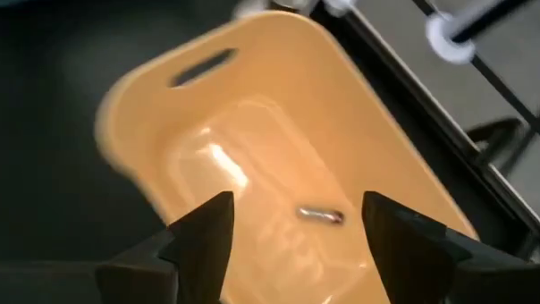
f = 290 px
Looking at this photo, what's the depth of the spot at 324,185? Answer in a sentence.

I'd say 0.345 m.

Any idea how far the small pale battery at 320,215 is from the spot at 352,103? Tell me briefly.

About 0.136 m.

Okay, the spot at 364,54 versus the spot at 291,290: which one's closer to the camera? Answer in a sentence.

The spot at 291,290 is the nearer one.

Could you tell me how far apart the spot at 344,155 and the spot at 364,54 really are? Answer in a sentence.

It's about 0.179 m.

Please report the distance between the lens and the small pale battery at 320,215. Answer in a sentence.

The camera is 0.332 m from the small pale battery at 320,215.

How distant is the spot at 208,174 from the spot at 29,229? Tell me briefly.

Straight line: 0.178 m.

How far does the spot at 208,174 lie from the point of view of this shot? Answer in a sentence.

I'd say 0.322 m.

